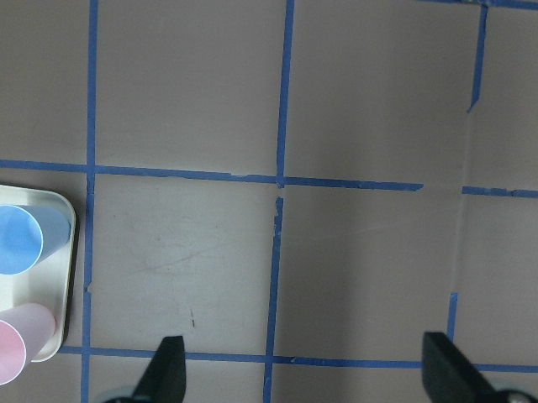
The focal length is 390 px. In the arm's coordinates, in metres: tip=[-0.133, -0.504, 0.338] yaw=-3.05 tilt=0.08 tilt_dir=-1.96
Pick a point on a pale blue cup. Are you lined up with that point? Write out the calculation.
Pale blue cup: at (21, 243)
Going straight down, the gripper lands at: (273, 236)
Offset right in the image ~ -0.308 m
Offset up in the image ~ 0.001 m
Image right, in the arm's axes = (cos(yaw), sin(yaw)) = (cos(-3.05), sin(-3.05)) = (-0.996, -0.091)
Image up, in the arm's axes = (-sin(yaw), cos(yaw)) = (0.091, -0.996)
Move = offset right * image right + offset up * image up = -0.308 * (-0.996, -0.091) + 0.001 * (0.091, -0.996) = (0.307, 0.027) m
New position = tip + move = (-0.133, -0.504) + (0.307, 0.027) = (0.174, -0.477) m
Length of the move = sqrt(0.307**2 + 0.027**2) = 0.308 m
Lined up (within 0.02 m)? 0.308 >= 0.02, so no
